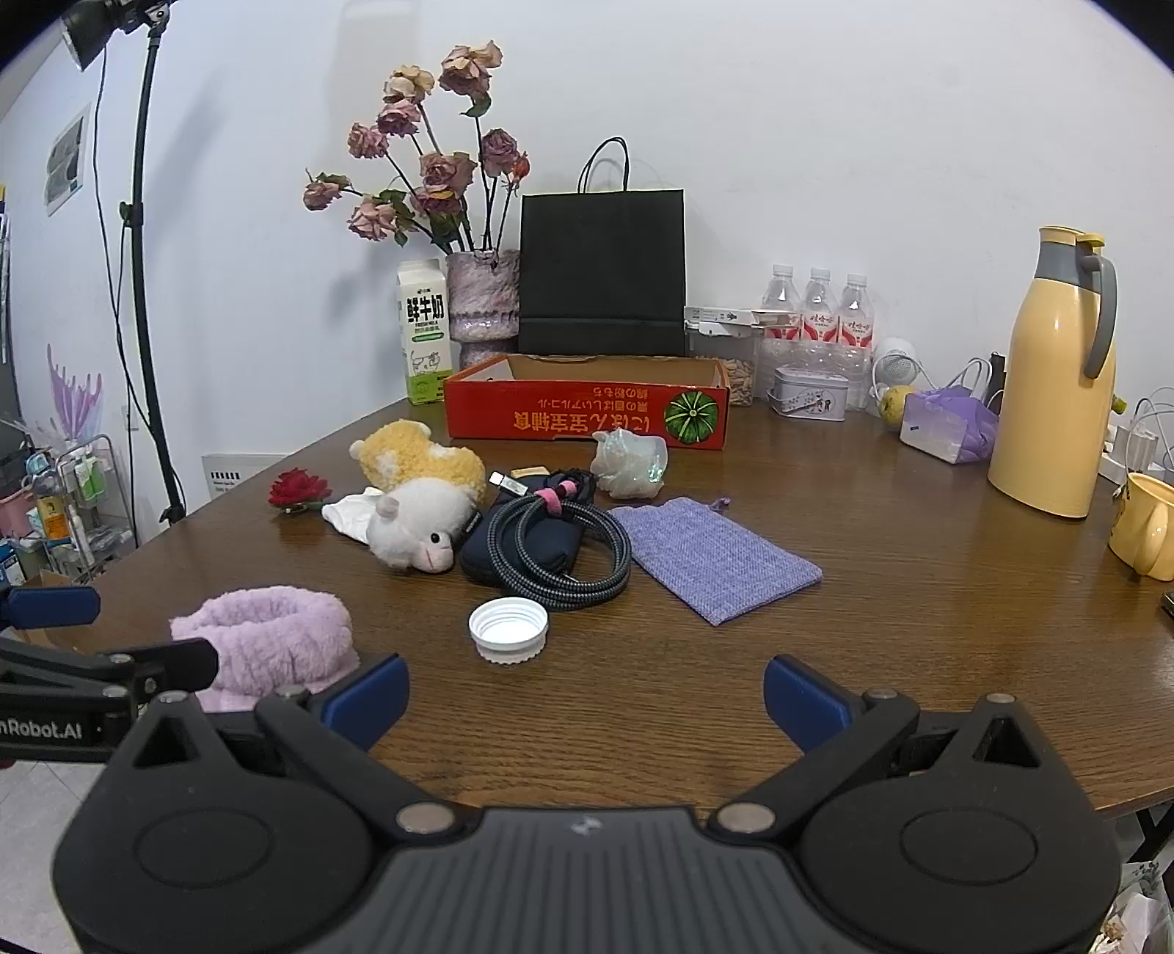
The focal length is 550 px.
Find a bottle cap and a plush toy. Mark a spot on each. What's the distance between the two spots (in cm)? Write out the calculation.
Bottle cap: at (508, 630), depth ≈ 27.5 cm
Plush toy: at (415, 500), depth ≈ 34.7 cm
Gap across the image ≈ 10.2 cm
Depth gap = 34.7 - 27.5 = 7.2 cm
Total distance = sqrt(gap across the image^2 + depth gap^2) = sqrt(10.2^2 + 7.2^2) = 12.5 cm
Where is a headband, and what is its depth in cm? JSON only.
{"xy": [272, 635], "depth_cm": 20.6}
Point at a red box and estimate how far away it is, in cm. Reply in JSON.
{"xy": [588, 404], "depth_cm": 59.4}
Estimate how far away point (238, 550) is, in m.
0.39
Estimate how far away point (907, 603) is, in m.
0.31
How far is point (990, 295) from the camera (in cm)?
70.0
